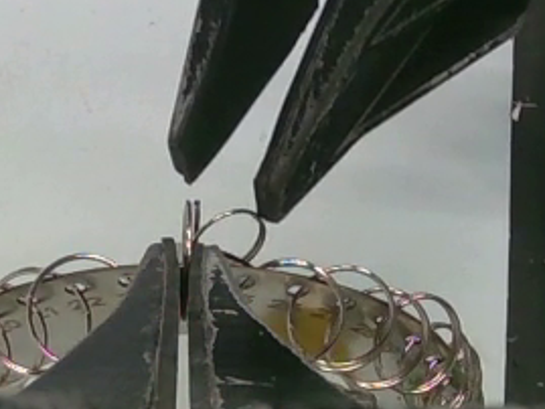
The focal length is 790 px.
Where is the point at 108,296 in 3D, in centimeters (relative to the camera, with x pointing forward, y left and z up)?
(16.0, 3.4, -1.9)

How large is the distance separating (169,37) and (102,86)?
0.238ft

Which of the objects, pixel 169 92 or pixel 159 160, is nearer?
pixel 159 160

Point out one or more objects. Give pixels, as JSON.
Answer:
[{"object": "keyring", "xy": [223, 225]}]

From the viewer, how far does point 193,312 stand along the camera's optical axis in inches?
4.42

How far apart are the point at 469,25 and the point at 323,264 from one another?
0.311 meters

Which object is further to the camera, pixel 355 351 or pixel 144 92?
pixel 144 92

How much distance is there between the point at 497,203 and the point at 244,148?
0.168 metres

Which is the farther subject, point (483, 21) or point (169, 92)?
point (169, 92)

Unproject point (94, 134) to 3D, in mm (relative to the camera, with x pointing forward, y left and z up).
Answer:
(568, 131, 51)

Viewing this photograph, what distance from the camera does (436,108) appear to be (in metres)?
0.561

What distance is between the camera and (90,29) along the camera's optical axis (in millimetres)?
648

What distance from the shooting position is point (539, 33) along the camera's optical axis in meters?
0.610

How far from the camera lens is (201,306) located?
112 millimetres

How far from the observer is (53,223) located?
51.8 cm

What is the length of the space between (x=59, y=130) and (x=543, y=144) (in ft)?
1.108

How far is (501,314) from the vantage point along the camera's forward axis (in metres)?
0.456

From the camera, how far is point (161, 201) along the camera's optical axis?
0.522m
